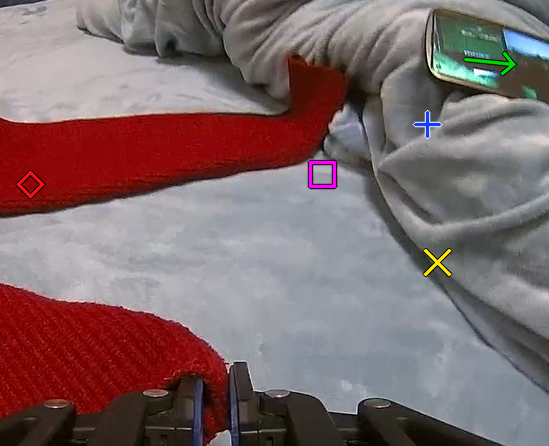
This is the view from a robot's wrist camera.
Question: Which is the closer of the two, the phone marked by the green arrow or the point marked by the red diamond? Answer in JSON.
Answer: {"value": "phone marked by the green arrow"}

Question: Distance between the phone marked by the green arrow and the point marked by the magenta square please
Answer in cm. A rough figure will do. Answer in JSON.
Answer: {"value_cm": 21}

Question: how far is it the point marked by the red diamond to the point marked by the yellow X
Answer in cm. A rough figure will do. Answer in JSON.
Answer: {"value_cm": 35}

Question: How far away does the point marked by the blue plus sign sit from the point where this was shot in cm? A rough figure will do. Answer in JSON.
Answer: {"value_cm": 35}

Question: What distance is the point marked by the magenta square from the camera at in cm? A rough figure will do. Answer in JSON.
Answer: {"value_cm": 45}

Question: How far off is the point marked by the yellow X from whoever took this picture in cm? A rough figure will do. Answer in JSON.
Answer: {"value_cm": 34}

